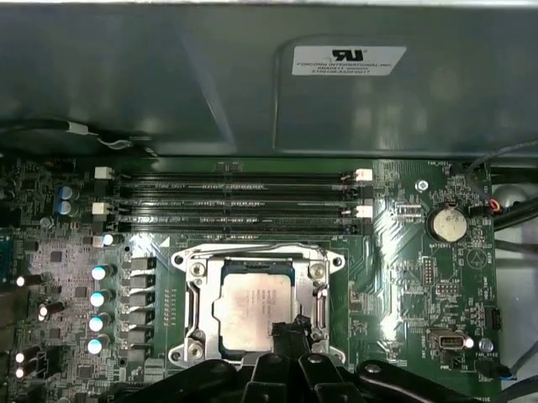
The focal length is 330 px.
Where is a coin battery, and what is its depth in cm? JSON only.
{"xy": [447, 223], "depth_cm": 19.7}
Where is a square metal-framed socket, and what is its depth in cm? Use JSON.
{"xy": [195, 290], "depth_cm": 19.5}
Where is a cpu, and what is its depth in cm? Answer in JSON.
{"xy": [250, 297], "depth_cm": 19.2}
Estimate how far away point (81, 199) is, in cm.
20.5
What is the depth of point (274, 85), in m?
0.114
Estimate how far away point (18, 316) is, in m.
0.195
